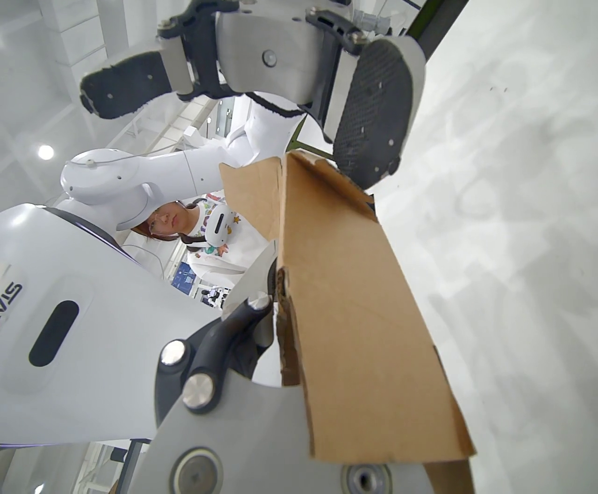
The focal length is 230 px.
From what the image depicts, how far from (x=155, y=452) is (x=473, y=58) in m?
0.454

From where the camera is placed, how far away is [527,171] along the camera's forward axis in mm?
184

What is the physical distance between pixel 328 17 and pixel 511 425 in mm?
294

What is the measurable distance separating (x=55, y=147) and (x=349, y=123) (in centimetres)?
530.3

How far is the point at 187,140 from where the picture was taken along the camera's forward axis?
17.231ft

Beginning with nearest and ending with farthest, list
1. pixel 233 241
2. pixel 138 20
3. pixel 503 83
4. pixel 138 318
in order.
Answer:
pixel 503 83 < pixel 138 318 < pixel 233 241 < pixel 138 20

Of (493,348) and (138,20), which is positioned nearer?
(493,348)

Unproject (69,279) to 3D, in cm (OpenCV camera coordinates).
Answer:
(-25.6, 5.2, 23.9)

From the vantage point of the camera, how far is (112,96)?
0.312 feet

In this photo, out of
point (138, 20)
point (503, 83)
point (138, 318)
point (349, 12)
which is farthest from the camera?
point (138, 20)

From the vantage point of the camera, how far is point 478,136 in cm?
24.2

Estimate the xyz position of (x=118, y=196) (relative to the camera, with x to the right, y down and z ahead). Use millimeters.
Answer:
(-295, -65, 366)

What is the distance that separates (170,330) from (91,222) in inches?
8.16

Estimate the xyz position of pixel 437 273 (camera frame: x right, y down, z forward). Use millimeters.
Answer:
(175, 46, 258)

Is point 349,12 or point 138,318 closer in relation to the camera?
point 349,12

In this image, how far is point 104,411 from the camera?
23.9cm

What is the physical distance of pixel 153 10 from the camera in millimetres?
3730

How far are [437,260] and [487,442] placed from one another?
0.177 metres

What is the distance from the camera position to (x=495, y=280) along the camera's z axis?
0.632 feet

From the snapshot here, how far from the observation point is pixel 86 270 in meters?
0.259

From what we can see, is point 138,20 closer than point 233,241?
No

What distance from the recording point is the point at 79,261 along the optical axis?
0.258 meters

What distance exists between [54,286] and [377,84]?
34.5 centimetres
